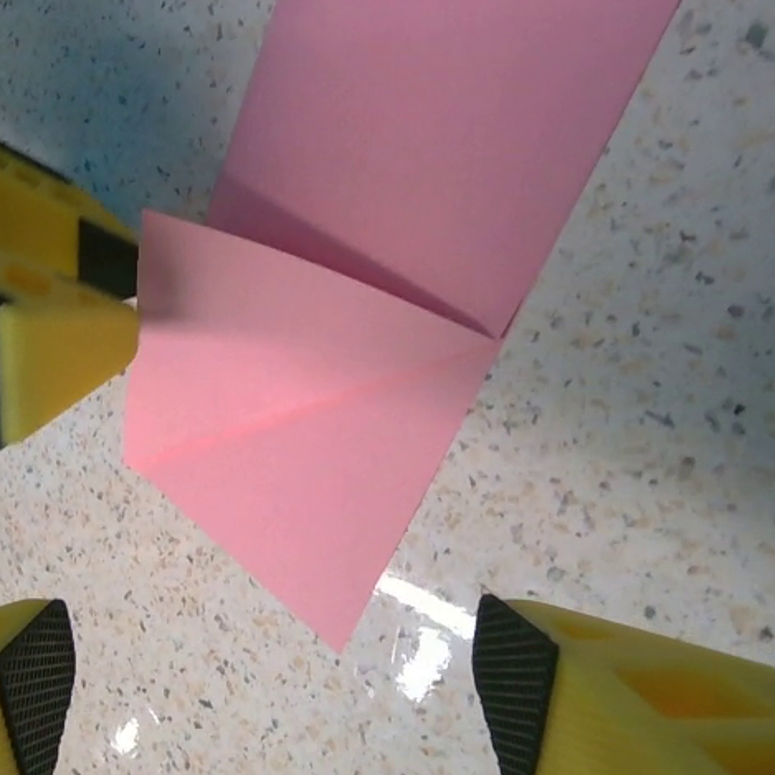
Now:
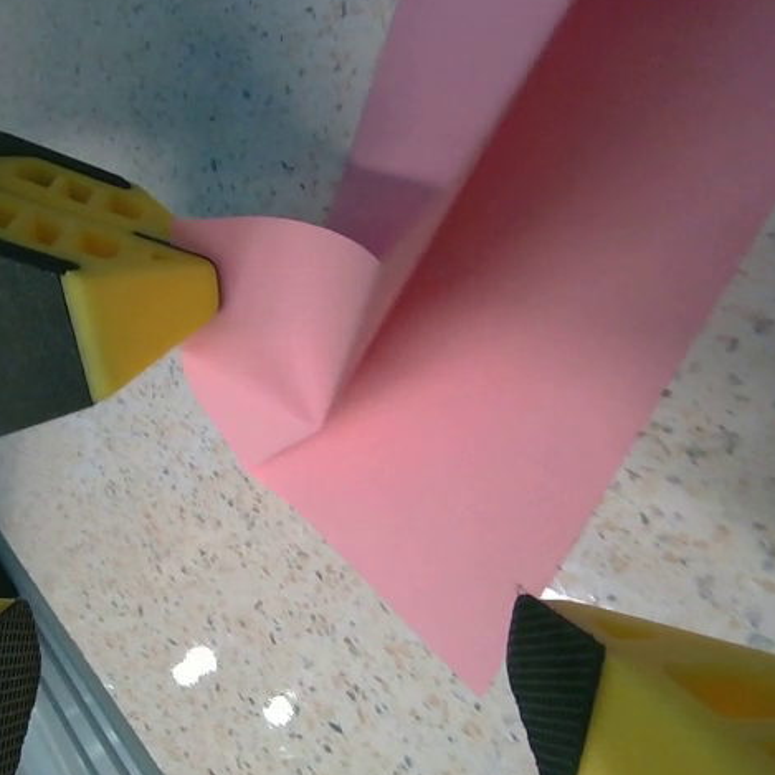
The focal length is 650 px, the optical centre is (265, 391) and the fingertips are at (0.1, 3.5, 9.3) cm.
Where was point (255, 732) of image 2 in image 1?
[123, 723]
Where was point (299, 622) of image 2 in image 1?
[170, 606]
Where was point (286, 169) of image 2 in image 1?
[162, 174]
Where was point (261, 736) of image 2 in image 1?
[130, 725]
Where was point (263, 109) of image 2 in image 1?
[140, 116]
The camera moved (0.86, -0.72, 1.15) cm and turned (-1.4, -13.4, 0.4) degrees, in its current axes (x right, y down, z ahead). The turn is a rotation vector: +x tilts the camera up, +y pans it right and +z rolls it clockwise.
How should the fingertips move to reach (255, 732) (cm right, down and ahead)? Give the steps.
In image 1: (123, 723)
Lens distortion: small
With the camera's turn undone = (123, 723) rotated by (1.4, 13.4, -0.4) degrees = (280, 696)
Disparity in y = 696 - 732 = -36 px
Pixels from centre = 696 - 391 = 305 px
Depth = (focal length * move down - pixels from centre * move ahead) / disparity = (650 * (-0.72) - 305 * 1.15) / (-36) = (-468 - 350.75) / (-36) = -818.75 / (-36) = 22.7 cm
Right of the camera = (x - centre x) * depth / focal length = (255 - 265) * 22.7 / 650 = -0.3 cm
Down from the camera = (y - centre y) * depth / focal length = (732 - 391) * 22.7 / 650 = 11.9 cm
Offset = (right, down, depth) - fingertips = (-0.3, 11.9, 22.7) - (0.1, 3.5, 9.3) = (-0.4, 8.4, 13.4) cm
Is that point where the fingertips would close? no
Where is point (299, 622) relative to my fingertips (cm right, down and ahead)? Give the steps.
In image 1: (170, 606)
Lens distortion: small
With the camera's turn undone = (170, 606) rotated by (1.4, 13.4, -0.4) degrees = (324, 587)
Disparity in y = 587 - 622 = -35 px
Pixels from centre = 587 - 391 = 196 px
Depth = (focal length * move down - pixels from centre * move ahead) / disparity = (650 * (-0.72) - 196 * 1.15) / (-35) = (-468 - 225.4) / (-35) = -693.4 / (-35) = 19.8 cm
Right of the camera = (x - centre x) * depth / focal length = (299 - 265) * 19.8 / 650 = 1.0 cm
Down from the camera = (y - centre y) * depth / focal length = (622 - 391) * 19.8 / 650 = 7.0 cm
Offset = (right, down, depth) - fingertips = (1.0, 7.0, 19.8) - (0.1, 3.5, 9.3) = (0.9, 3.5, 10.5) cm
Is that point where the fingertips would close? no
